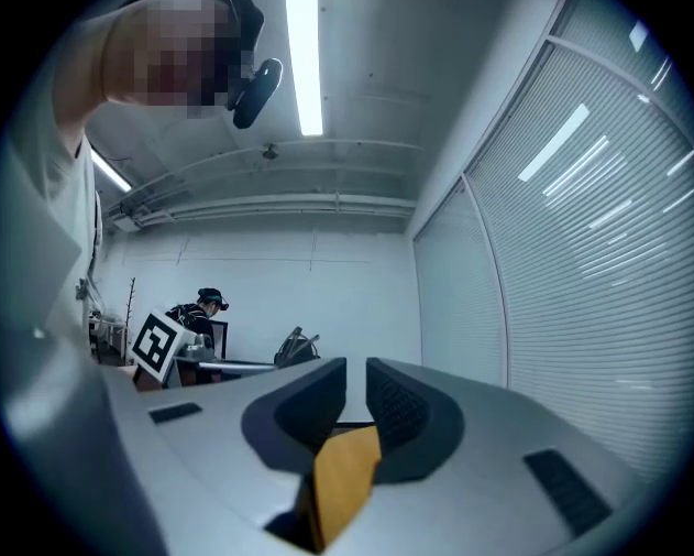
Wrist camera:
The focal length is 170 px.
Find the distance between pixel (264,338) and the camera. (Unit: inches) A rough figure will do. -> 76 in.
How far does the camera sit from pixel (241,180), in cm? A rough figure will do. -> 239 cm.
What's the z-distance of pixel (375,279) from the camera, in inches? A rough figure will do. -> 85 in.
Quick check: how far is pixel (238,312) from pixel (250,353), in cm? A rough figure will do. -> 59 cm.
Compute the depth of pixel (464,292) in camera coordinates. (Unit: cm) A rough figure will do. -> 107 cm.
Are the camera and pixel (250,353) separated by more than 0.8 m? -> Yes.
